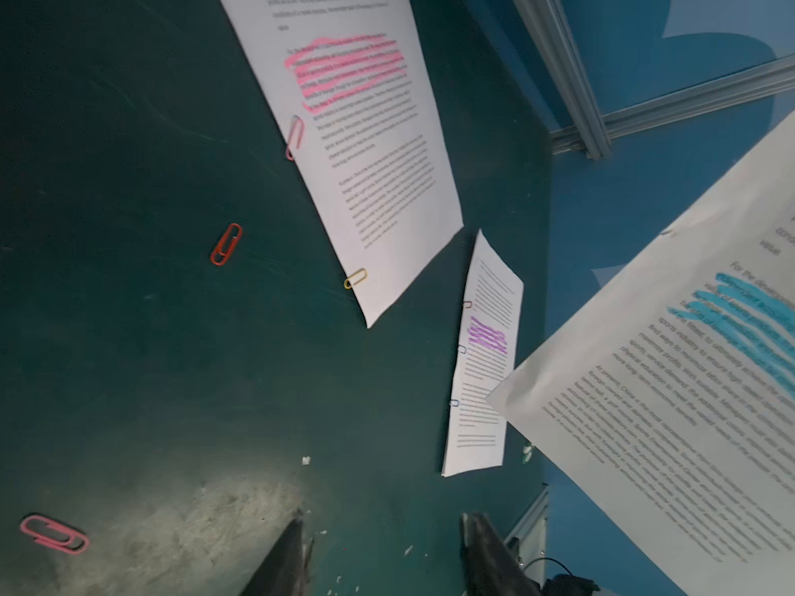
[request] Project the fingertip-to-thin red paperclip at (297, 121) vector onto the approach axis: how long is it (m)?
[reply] about 0.209 m
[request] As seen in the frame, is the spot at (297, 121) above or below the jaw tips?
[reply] above
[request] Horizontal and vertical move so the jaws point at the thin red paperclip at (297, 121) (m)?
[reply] 0.062 m to the left / 0.103 m up
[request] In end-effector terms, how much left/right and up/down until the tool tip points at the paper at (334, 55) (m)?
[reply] 0.039 m to the left / 0.145 m up
